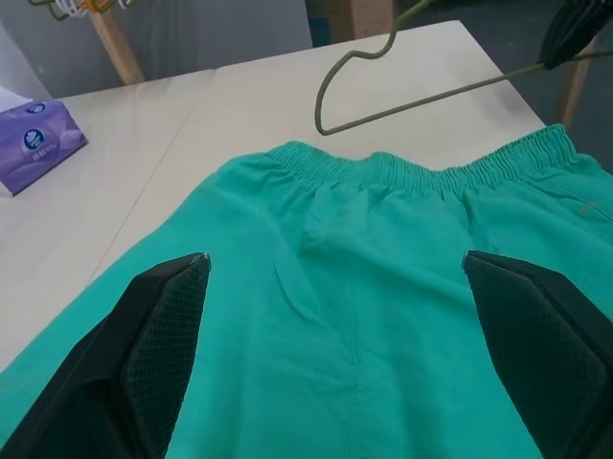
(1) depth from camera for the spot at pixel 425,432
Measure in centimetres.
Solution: 15.9 cm
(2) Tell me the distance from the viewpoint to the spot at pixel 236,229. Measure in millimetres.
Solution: 260 mm
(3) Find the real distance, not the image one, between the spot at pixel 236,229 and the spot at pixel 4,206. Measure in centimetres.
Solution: 33.8 cm
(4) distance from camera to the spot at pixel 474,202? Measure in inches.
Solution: 9.9 in
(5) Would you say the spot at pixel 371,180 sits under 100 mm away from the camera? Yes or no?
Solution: No
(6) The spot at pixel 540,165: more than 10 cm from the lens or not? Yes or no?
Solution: Yes
